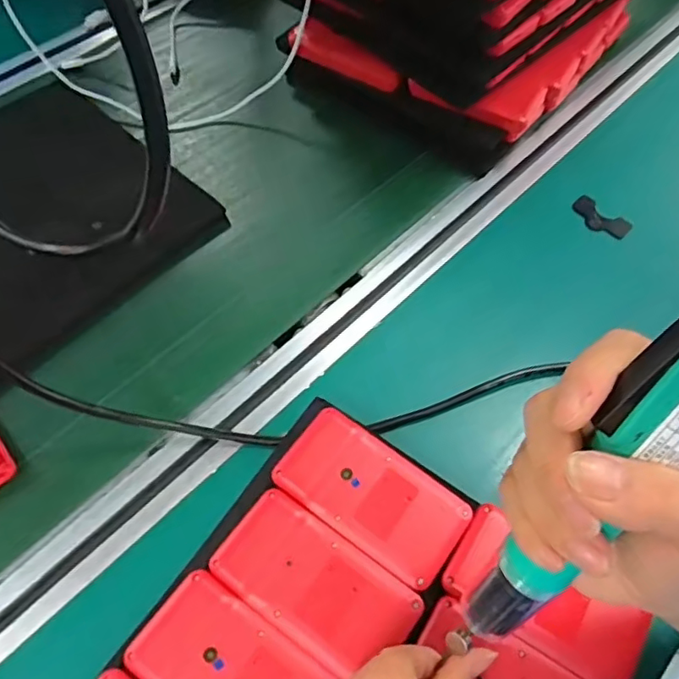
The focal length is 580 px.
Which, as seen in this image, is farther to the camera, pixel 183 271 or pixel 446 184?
pixel 446 184

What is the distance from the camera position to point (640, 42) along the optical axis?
696mm

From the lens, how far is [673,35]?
26.62 inches

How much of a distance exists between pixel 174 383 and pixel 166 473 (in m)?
0.07

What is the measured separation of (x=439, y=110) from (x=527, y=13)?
0.11 m

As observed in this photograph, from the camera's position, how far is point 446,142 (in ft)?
1.83

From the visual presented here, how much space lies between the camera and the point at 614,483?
0.546ft

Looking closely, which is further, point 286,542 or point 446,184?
point 446,184

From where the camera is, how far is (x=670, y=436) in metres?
0.17

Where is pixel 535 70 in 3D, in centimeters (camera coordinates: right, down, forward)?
(18.8, -25.7, 54.8)

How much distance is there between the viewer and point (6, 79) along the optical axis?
1.975ft

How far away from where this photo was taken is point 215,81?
64.5 cm

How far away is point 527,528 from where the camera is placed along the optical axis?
20.0cm

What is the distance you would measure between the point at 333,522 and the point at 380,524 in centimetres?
2.9

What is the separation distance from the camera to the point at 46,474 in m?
0.42

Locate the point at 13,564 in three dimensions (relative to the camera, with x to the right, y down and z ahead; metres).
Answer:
(-0.207, 0.145, 0.392)

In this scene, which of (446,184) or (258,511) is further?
(446,184)

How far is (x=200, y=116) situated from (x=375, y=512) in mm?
450

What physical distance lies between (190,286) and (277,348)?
9.6cm

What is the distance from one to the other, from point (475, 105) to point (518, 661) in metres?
0.45

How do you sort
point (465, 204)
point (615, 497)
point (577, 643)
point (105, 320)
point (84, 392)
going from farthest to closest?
point (465, 204), point (105, 320), point (84, 392), point (577, 643), point (615, 497)

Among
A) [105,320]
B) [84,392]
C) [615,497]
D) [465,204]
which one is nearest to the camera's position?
[615,497]

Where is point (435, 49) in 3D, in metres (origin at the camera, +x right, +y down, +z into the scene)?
(0.085, -0.253, 0.511)
